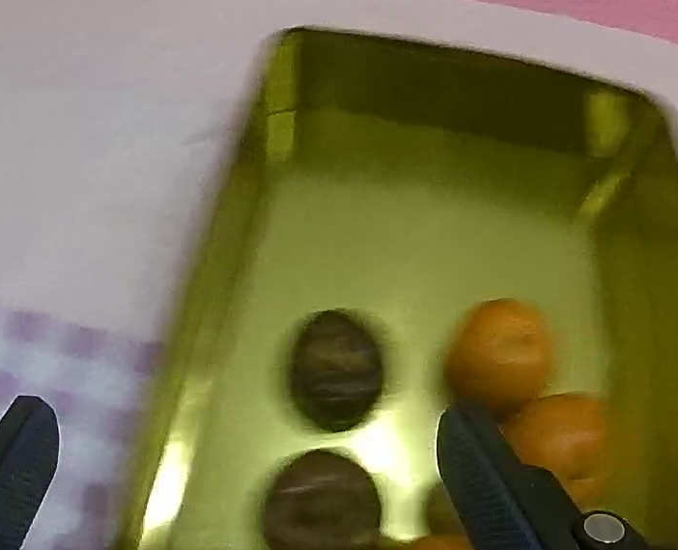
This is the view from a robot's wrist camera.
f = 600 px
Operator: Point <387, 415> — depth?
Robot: Roughly 20.0 centimeters from the viewpoint.
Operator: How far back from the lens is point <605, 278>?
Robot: Point <605, 278> sits about 23.3 centimeters away.
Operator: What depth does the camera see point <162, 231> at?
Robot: Roughly 22.8 centimeters.
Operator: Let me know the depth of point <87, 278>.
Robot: Approximately 21.5 centimeters.
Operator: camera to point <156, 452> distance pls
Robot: Approximately 16.0 centimeters.
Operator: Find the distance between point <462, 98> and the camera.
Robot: Looks like 24.7 centimeters.
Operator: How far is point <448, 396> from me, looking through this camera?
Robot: Estimated at 20.5 centimeters.
